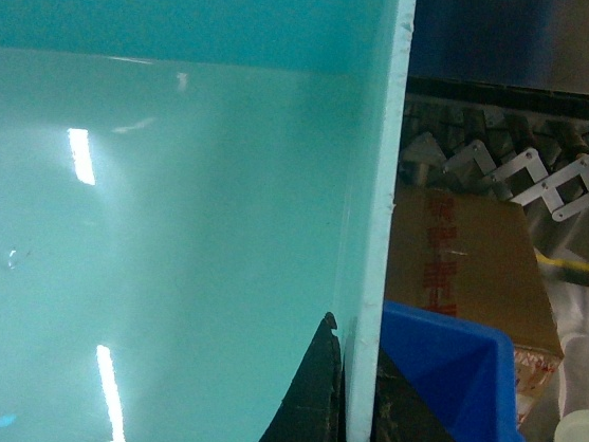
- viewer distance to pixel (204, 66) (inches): 7.9
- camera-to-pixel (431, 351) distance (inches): 18.2
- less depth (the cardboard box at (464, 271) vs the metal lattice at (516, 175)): cardboard box
